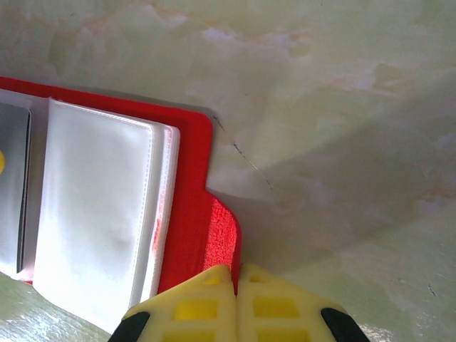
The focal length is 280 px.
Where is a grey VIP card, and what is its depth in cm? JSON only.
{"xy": [15, 117], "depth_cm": 13.0}
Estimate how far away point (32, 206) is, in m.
0.137
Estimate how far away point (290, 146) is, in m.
0.098
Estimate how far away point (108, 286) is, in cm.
12.2
